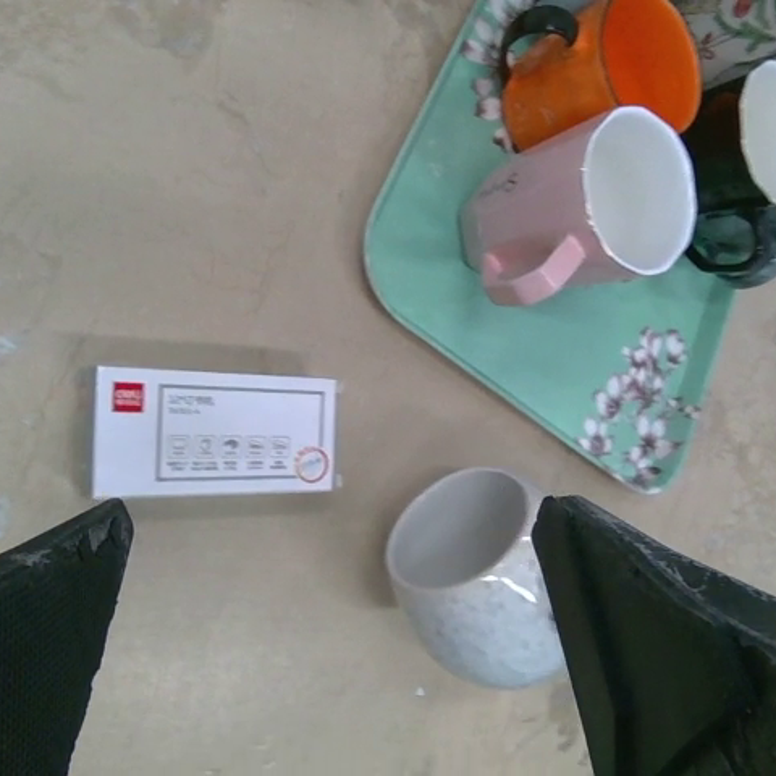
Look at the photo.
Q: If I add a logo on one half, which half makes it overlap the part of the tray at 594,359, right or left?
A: right
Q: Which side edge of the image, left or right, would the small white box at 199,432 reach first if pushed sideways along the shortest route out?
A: left
